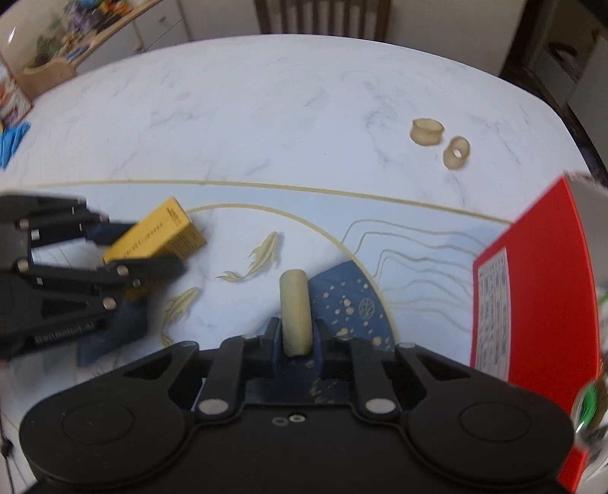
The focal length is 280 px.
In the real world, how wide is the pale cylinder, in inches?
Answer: 0.6 inches
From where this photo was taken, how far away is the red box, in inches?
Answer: 4.2 inches
